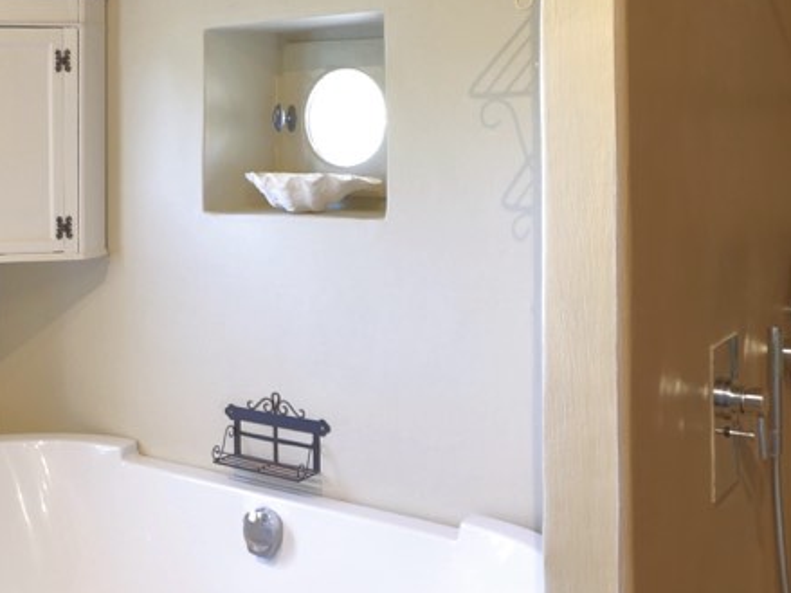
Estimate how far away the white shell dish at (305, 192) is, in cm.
272.9
